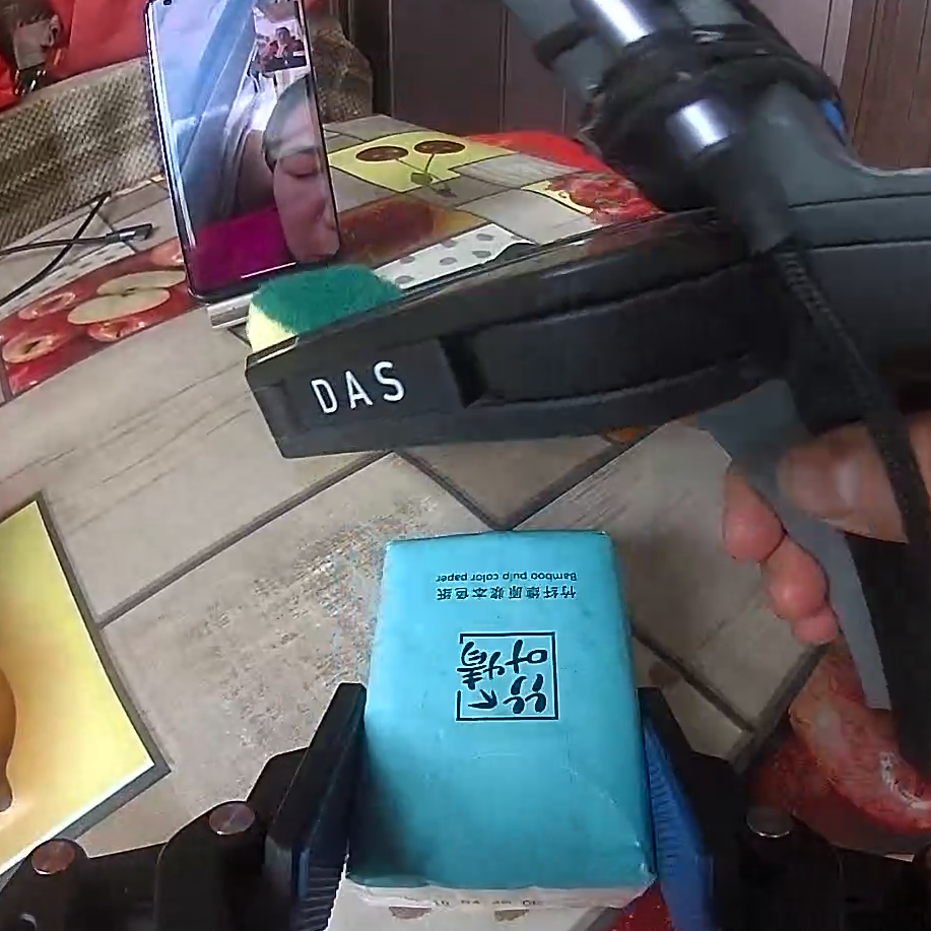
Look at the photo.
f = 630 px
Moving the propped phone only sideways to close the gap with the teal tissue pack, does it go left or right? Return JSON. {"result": "right"}
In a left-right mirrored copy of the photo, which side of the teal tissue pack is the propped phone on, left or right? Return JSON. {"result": "right"}
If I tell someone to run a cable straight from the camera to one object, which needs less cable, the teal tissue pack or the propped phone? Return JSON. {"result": "the teal tissue pack"}
